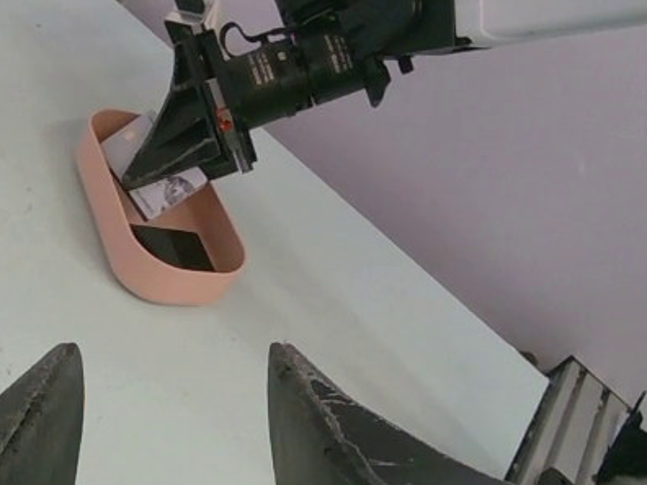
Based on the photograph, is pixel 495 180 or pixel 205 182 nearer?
pixel 205 182

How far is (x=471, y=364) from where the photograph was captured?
69.8cm

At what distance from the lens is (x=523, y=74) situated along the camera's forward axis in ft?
2.486

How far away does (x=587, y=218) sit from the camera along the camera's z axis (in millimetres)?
773

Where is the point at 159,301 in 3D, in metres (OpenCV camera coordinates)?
(-0.119, 0.043, 0.496)

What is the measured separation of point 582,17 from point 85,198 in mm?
363

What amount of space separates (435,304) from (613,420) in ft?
0.692

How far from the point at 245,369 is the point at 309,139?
42.0cm

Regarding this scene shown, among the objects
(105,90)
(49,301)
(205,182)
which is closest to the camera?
(49,301)

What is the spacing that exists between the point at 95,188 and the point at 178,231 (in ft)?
0.260

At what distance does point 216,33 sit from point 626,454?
0.398 metres

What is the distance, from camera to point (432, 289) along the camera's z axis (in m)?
0.764

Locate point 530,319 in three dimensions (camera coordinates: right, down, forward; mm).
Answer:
(220, 86, 827)

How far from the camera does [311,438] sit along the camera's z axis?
0.313 ft

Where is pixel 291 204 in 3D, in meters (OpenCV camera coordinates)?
(-0.035, -0.038, 0.728)

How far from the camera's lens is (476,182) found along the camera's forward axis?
2.643 ft

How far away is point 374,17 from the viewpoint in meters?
0.490

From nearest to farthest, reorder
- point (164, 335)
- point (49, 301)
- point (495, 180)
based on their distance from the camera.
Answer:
point (49, 301)
point (164, 335)
point (495, 180)

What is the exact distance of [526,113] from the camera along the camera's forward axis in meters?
0.767

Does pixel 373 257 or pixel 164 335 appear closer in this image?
pixel 164 335

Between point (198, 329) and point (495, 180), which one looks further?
point (495, 180)

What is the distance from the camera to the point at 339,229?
745 millimetres

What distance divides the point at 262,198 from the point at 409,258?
0.182 metres
